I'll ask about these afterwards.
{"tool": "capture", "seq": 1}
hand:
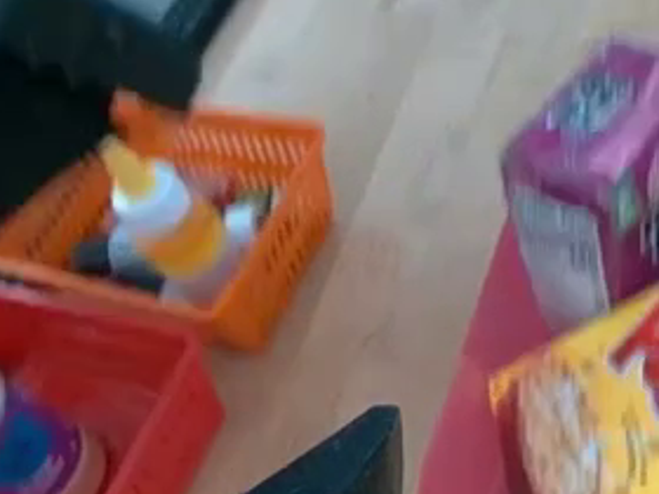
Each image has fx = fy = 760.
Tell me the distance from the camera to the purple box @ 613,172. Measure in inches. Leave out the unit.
8.5
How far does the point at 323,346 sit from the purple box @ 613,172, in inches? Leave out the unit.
7.4
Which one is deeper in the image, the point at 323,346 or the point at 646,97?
point at 323,346
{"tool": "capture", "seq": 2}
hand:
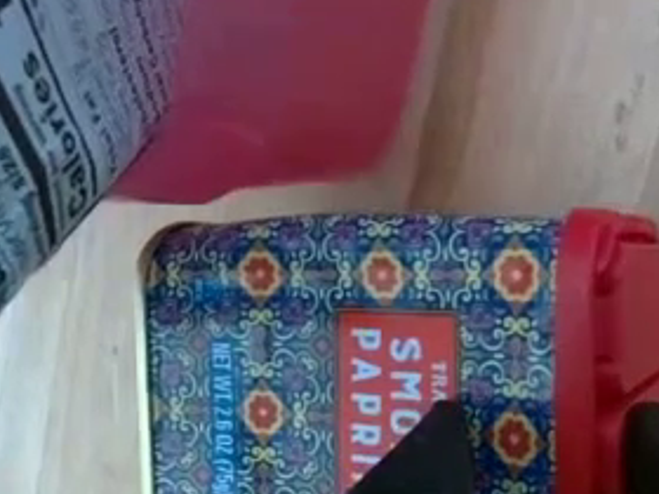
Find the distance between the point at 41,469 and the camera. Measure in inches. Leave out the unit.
8.6
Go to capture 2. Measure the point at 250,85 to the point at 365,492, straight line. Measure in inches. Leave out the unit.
3.0
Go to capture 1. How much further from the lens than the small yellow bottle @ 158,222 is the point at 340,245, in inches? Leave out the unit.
3.1
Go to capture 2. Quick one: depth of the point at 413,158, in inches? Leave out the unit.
6.1
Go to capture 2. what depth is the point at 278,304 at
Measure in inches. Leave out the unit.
4.9
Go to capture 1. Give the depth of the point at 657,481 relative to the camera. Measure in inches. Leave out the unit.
8.4
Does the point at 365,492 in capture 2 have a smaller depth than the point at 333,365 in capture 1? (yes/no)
yes
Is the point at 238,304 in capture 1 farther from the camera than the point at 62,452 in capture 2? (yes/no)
yes
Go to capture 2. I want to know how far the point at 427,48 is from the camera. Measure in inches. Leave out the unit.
6.0
